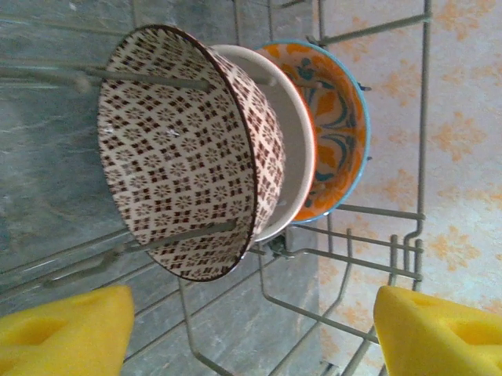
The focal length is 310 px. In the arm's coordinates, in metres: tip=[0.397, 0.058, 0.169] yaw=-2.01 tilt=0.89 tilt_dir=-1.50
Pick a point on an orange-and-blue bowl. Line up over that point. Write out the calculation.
Orange-and-blue bowl: at (337, 126)
Spot straight below the gripper: (81, 229)
Gap right in the picture ≈ 0.130 m
Gap up in the picture ≈ 0.069 m
Picture right, in the arm's axes = (cos(yaw), sin(yaw)) = (cos(-2.01), sin(-2.01)) = (-0.425, -0.905)
Picture up, in the arm's axes = (-sin(yaw), cos(yaw)) = (0.905, -0.425)
Move = gap right × picture right + gap up × picture up = 0.130 × (-0.425, -0.905) + 0.069 × (0.905, -0.425) = (0.007, -0.147) m
New position = tip + move = (0.397, 0.058) + (0.007, -0.147) = (0.404, -0.089) m
Distance to move = √(0.007² + (-0.147)²) = 0.147 m
Lined up to begin with (within 0.02 m)? 0.147 ≥ 0.02, so no
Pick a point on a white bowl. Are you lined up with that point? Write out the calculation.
White bowl: at (292, 150)
Spot straight below the gripper: (81, 229)
Gap right in the picture ≈ 0.064 m
Gap up in the picture ≈ 0.049 m
Picture right, in the arm's axes = (cos(yaw), sin(yaw)) = (cos(-2.01), sin(-2.01)) = (-0.425, -0.905)
Picture up, in the arm's axes = (-sin(yaw), cos(yaw)) = (0.905, -0.425)
Move = gap right × picture right + gap up × picture up = 0.064 × (-0.425, -0.905) + 0.049 × (0.905, -0.425) = (0.017, -0.079) m
New position = tip + move = (0.397, 0.058) + (0.017, -0.079) = (0.414, -0.021) m
Distance to move = √(0.017² + (-0.079)²) = 0.081 m
Lined up (within 0.02 m)? 0.081 ≥ 0.02, so no
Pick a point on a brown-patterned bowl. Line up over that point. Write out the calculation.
Brown-patterned bowl: at (184, 150)
Spot straight below the gripper: (81, 229)
Gap right in the picture ≈ 0.046 m
Gap up in the picture ≈ 0.051 m
Picture right, in the arm's axes = (cos(yaw), sin(yaw)) = (cos(-2.01), sin(-2.01)) = (-0.425, -0.905)
Picture up, in the arm's axes = (-sin(yaw), cos(yaw)) = (0.905, -0.425)
Move = gap right × picture right + gap up × picture up = 0.046 × (-0.425, -0.905) + 0.051 × (0.905, -0.425) = (0.027, -0.063) m
New position = tip + move = (0.397, 0.058) + (0.027, -0.063) = (0.424, -0.005) m
Distance to move = √(0.027² + (-0.063)²) = 0.069 m
Lined up to begin with (within 0.02 m)? 0.069 ≥ 0.02, so no
